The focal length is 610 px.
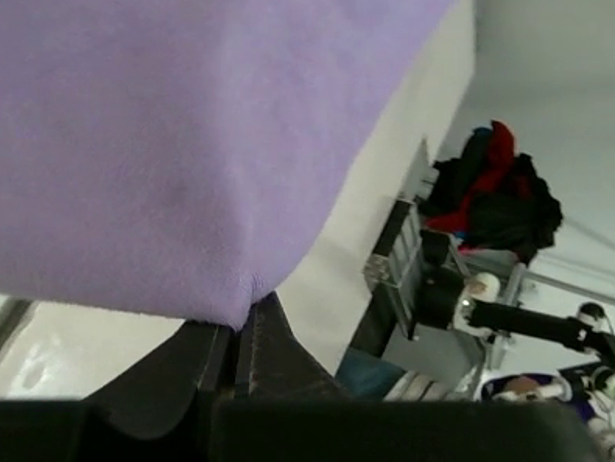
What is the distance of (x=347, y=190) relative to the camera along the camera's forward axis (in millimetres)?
729

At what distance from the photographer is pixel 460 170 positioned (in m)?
1.912

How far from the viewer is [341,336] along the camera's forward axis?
85.5cm

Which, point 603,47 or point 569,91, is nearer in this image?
point 603,47

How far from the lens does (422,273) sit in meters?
1.101

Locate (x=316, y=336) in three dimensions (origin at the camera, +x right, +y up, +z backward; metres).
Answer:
(0.011, -0.132, -0.767)

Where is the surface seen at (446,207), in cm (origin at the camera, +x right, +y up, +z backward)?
(40.8, 6.9, -184.5)

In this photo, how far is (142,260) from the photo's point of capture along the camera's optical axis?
126mm

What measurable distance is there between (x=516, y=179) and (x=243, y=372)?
199.7 cm

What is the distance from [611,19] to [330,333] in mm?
645

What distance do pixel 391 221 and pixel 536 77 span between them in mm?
455

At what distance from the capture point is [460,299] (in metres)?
1.117

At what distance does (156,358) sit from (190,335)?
0.012m

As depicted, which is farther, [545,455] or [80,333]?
[80,333]

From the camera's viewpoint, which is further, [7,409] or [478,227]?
[478,227]

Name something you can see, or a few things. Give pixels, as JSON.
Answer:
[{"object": "lavender t-shirt", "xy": [137, 86]}]

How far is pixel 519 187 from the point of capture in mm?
1962

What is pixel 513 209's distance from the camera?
1.913m
